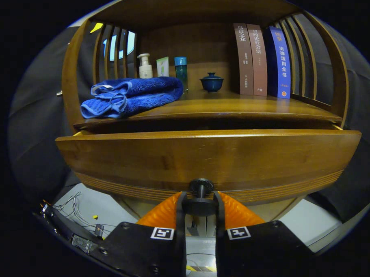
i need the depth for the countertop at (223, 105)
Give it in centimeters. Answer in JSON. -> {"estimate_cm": 18.7}
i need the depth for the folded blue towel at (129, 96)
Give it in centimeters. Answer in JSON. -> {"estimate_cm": 19.9}
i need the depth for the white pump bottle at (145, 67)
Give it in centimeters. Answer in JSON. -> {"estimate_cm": 37.6}
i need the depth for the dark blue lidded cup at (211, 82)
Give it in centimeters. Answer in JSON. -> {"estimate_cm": 35.0}
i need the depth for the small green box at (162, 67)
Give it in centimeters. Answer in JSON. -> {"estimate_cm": 37.9}
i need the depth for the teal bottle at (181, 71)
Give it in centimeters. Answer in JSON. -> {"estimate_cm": 37.8}
